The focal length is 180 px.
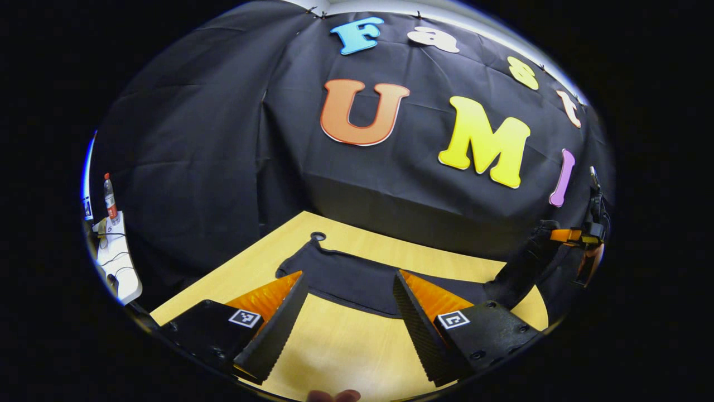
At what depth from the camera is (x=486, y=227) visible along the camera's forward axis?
53.0 centimetres

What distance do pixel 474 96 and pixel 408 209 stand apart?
54.1cm

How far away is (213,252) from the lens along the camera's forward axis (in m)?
0.601

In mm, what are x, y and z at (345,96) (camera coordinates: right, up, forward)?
(-39, 438, 530)

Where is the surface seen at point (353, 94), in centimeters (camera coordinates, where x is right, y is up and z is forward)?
(-0.7, 43.9, 52.1)

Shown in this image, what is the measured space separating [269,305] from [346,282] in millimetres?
341

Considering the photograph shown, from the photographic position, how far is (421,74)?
43.6 cm

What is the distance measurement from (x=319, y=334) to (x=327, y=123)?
0.688m

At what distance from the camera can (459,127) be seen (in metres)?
0.460

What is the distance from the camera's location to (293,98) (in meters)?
0.551

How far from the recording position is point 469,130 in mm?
453

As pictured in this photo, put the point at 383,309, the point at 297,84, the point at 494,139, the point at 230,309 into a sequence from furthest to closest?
the point at 297,84
the point at 494,139
the point at 383,309
the point at 230,309

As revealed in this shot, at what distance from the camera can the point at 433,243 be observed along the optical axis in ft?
2.079

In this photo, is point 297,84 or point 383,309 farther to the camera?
point 297,84

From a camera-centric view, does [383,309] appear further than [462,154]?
No

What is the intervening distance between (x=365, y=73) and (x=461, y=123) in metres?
0.394

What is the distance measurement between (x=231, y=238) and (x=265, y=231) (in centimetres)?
17.8

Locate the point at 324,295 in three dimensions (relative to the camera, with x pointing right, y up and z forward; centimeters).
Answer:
(-6.8, -22.6, 34.3)

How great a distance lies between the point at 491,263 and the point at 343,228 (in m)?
0.660

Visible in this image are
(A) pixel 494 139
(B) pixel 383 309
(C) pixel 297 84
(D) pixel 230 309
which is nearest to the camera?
(D) pixel 230 309

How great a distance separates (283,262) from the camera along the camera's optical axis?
397 mm

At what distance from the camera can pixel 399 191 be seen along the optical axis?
1.918 feet
